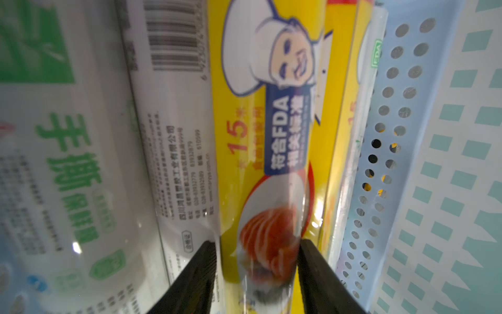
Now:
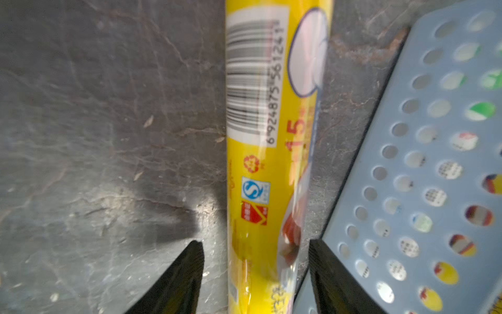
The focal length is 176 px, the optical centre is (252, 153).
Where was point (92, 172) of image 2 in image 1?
out of view
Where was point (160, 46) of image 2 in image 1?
out of view
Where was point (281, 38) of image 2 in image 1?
moved
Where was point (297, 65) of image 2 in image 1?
moved
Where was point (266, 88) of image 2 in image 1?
moved
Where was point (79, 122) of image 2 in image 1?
out of view
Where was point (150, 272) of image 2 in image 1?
out of view
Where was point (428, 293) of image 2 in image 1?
out of view
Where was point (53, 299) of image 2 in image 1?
out of view
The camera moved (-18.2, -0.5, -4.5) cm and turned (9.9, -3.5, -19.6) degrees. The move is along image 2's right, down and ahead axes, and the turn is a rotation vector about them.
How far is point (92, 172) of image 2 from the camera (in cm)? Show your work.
Match in image 1: out of view, so can't triangulate
Estimated depth ≈ 7.8 cm
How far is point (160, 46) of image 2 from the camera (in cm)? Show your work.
Match in image 1: out of view, so can't triangulate
Estimated depth ≈ 7.5 cm
